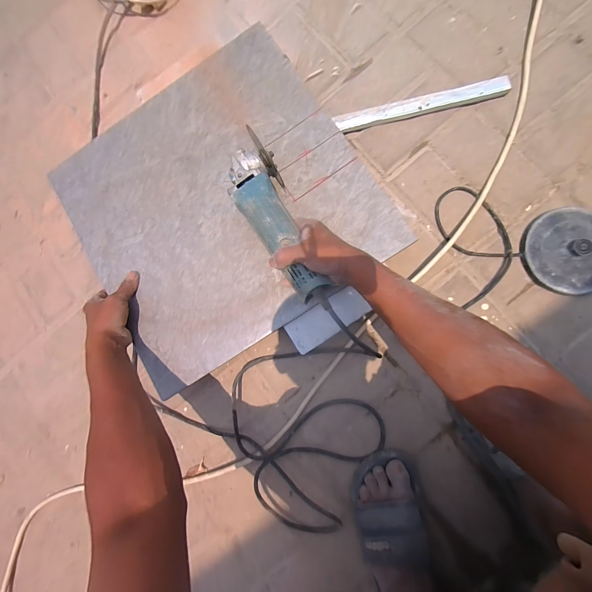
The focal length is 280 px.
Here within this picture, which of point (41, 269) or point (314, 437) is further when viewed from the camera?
point (41, 269)

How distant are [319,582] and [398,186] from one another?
2.392ft

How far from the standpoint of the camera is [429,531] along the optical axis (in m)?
0.461

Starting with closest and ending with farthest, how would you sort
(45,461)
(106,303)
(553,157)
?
(106,303) < (553,157) < (45,461)

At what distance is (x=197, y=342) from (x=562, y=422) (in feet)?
1.475

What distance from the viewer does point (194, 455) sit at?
531mm

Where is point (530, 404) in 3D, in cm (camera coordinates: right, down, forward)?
(19.4, 9.0, 22.9)

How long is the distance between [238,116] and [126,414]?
1.624ft

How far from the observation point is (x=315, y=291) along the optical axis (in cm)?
38.9

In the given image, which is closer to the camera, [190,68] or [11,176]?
[190,68]

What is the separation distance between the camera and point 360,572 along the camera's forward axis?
46.8cm

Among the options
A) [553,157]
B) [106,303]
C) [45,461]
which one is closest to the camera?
[106,303]

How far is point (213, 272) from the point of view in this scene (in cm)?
47.8

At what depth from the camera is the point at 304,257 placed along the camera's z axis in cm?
35.7

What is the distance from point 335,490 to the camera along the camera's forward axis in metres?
0.491

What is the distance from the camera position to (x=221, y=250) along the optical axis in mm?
479

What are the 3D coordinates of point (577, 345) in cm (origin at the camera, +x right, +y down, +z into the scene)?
(47.1, 8.3, 46.4)

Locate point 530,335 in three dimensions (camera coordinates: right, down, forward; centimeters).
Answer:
(40.7, 6.9, 48.1)

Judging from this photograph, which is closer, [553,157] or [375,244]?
[375,244]

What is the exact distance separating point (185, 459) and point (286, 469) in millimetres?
196

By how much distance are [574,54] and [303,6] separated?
517mm

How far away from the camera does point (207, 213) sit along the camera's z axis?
486 mm

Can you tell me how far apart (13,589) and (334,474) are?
667mm
